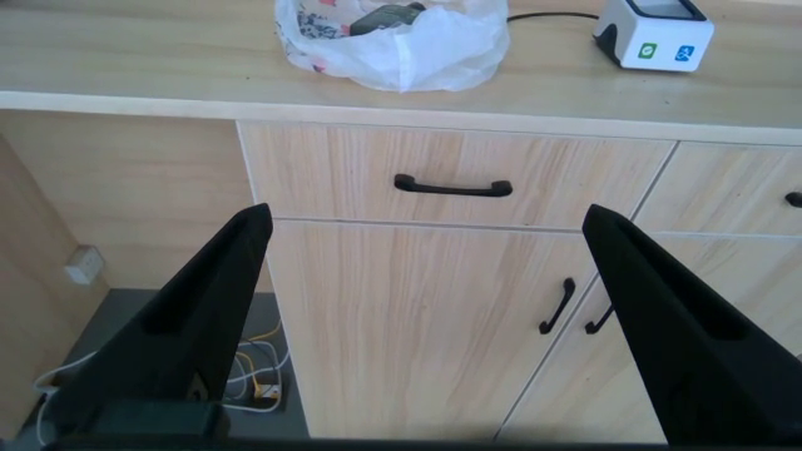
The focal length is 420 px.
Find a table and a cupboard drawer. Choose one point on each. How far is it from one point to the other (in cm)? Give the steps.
Table: pixel (151, 63), depth ≈ 44.9 cm
Cupboard drawer: pixel (451, 176), depth ≈ 46.0 cm
Offset in the image plane ≈ 35.0 cm
Depth offset = 46.0 − 44.9 = 1.1 cm
Distance = √(offset in the image plane² + depth offset²) = √(35.0² + 1.1²) = 35.0 cm
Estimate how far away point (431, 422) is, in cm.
92.7
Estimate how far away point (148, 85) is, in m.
0.413
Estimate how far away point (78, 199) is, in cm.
107.9
